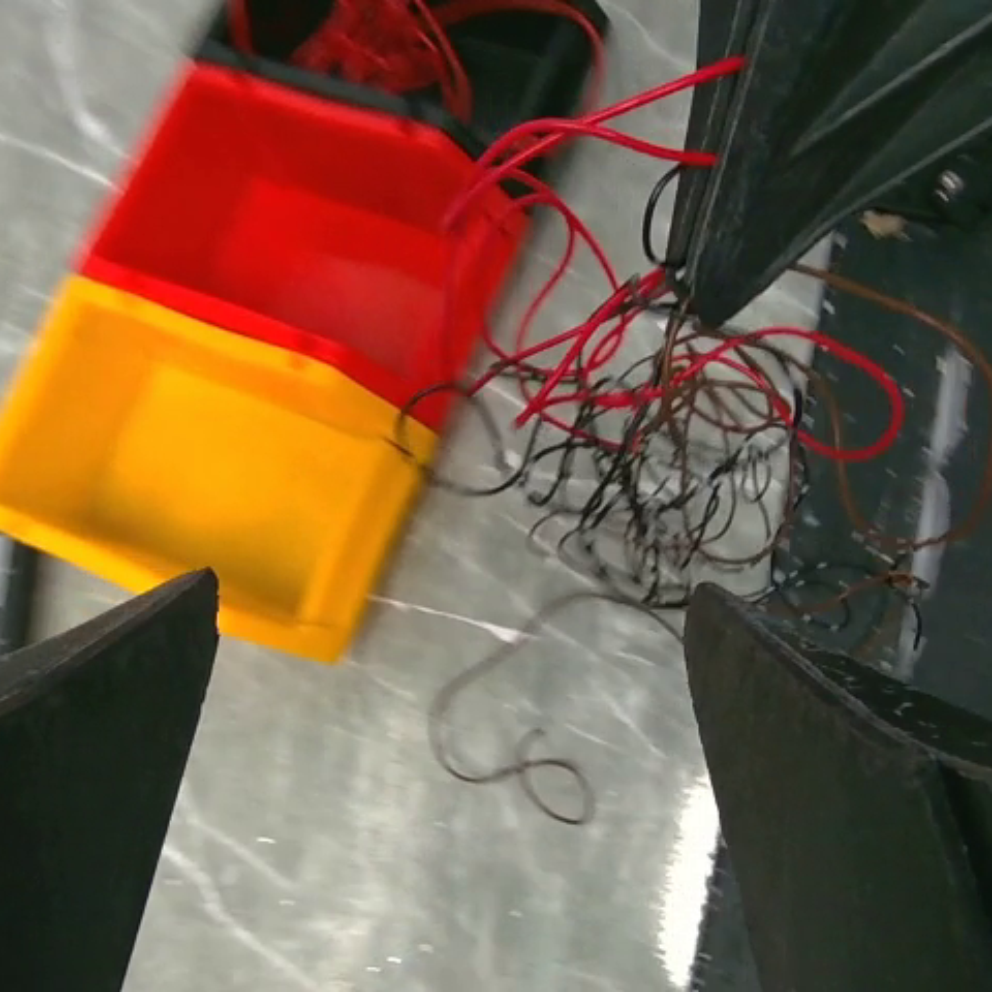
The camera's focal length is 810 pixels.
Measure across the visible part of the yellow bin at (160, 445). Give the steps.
Physical span ≈ 18.6 cm
Edges: (15, 382), (389, 549)
Span in the image = √((389 - 15)² + (549 - 382)²) = 410 px
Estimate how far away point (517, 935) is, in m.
0.366
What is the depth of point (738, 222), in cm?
15.2
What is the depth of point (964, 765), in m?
0.068
